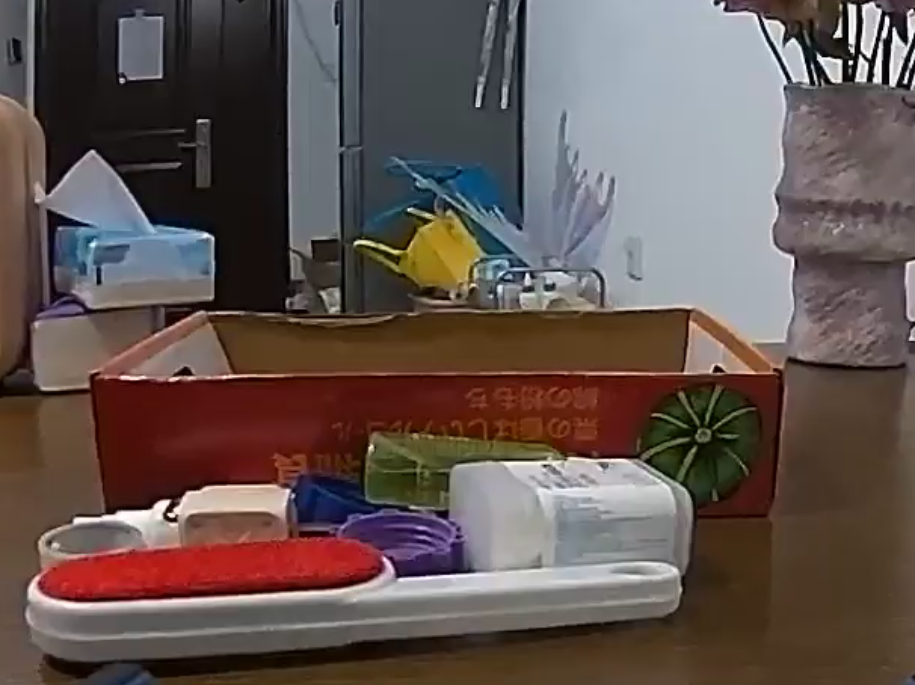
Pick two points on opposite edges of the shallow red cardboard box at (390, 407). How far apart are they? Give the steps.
Real size: about 32.4 cm
Opposite edges: (92, 402), (779, 414)
Size in the image = sqrt((779 - 92)^2 + (414 - 402)^2) = 687 px
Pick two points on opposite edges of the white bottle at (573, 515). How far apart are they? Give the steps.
Real size: about 9.8 cm
Opposite edges: (450, 514), (693, 516)
Size in the image = sqrt((693 - 450)^2 + (516 - 514)^2) = 243 px
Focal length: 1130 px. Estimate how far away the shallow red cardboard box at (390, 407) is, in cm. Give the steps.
Distance from the camera = focal length * real size / size in the image = 1130 * 32.4 / 687 = 53.3 cm
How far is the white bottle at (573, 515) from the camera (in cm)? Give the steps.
Distance from the camera = focal length * real size / size in the image = 1130 * 9.8 / 243 = 45.6 cm
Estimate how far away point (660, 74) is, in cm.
211.3
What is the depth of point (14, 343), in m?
0.806
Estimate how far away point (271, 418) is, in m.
0.508
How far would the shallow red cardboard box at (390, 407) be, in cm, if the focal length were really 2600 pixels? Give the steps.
Distance from the camera = focal length * real size / size in the image = 2600 * 32.4 / 687 = 122.6 cm
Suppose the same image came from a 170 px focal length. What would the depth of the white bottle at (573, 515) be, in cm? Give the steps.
Distance from the camera = focal length * real size / size in the image = 170 * 9.8 / 243 = 6.9 cm
